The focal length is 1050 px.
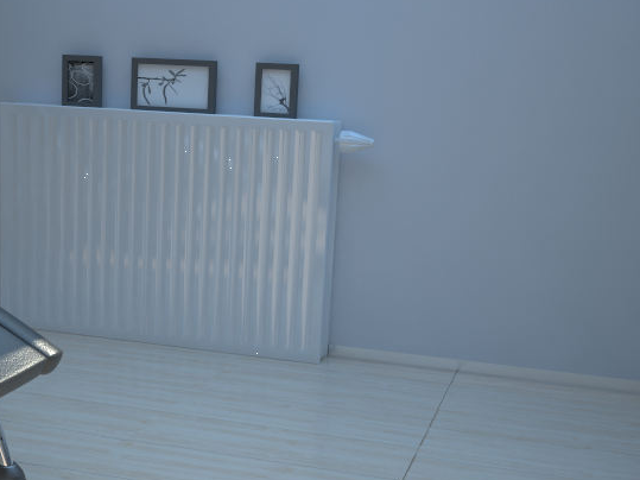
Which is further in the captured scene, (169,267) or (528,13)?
(169,267)

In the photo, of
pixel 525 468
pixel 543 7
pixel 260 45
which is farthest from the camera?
pixel 260 45

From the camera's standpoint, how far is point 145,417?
2.82 metres

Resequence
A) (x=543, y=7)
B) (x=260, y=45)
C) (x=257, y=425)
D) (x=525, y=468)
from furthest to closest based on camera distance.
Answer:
(x=260, y=45) > (x=543, y=7) > (x=257, y=425) > (x=525, y=468)

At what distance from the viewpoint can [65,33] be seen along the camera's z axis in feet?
12.1

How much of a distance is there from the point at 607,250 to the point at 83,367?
1683 mm

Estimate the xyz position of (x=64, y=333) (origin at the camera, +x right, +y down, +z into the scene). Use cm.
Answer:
(-91, 33, 370)

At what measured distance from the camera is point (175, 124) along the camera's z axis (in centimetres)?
351

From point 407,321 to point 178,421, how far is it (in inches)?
39.7

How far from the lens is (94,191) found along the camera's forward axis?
3.61 meters

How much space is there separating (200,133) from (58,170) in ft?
1.77

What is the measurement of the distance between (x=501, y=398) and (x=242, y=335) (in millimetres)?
889

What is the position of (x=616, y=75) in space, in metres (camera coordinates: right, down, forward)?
(0.90, -0.50, 3.28)

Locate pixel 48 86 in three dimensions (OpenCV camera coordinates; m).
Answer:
(-0.97, -0.55, 3.74)

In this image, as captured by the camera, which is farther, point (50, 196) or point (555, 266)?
point (50, 196)

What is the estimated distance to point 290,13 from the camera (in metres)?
3.49

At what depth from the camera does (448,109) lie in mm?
3410

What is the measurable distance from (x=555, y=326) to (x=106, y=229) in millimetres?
1538

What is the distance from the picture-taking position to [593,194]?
131 inches

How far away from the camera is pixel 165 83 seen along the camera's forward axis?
3.58 metres

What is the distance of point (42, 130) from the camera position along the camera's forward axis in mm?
3628

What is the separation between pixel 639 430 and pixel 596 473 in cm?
43

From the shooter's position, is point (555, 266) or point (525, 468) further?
point (555, 266)
